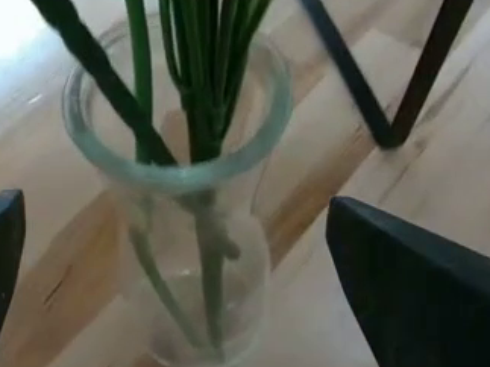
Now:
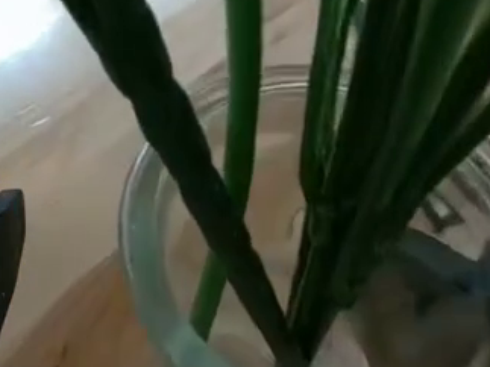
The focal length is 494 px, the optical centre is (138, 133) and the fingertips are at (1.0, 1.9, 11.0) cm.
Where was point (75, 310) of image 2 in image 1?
[75, 236]
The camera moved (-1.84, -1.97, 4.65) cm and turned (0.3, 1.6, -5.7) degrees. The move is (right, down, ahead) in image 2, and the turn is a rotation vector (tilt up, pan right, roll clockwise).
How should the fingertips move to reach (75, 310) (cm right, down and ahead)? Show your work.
Same point in image 1: (75, 236)
Lens distortion: small
Without the rotation = (75, 236) rotated by (-0.3, -1.6, 5.7) degrees = (51, 232)
Disparity in y = 232 - 310 = -78 px
Pixels from centre = 232 - 133 = 99 px
Depth = (focal length * move down - pixels from centre * move ahead) / disparity = (494 * (-1.97) - 99 * 4.65) / (-78) = (-973.18 - 460.35) / (-78) = -1433.53 / (-78) = 18.4 cm
Right of the camera = (x - centre x) * depth / focal length = (75 - 138) * 18.4 / 494 = -2.3 cm
Down from the camera = (y - centre y) * depth / focal length = (310 - 133) * 18.4 / 494 = 6.6 cm
Offset = (right, down, depth) - fingertips = (-2.3, 6.6, 18.4) - (1.0, 1.9, 11.0) = (-3.3, 4.7, 7.4) cm
Would the fingertips close on that exact spot? no
